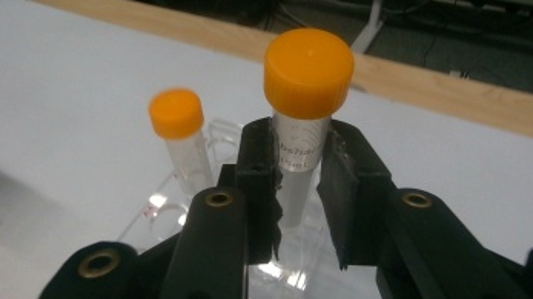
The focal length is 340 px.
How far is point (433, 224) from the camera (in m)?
0.061
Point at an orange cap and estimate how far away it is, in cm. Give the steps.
Position in the image: (309, 57)
Endpoints: (308, 29), (308, 118)
Span in the image = 118 - 29 = 89 px
Actual span ~ 1.8 cm
Depth = focal length * actual span / span in the image = 340 * 1.8 / 89 = 6.9 cm
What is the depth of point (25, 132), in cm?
29.7
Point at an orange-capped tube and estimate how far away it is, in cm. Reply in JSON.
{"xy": [175, 106], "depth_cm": 13.1}
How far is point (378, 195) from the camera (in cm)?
7.2
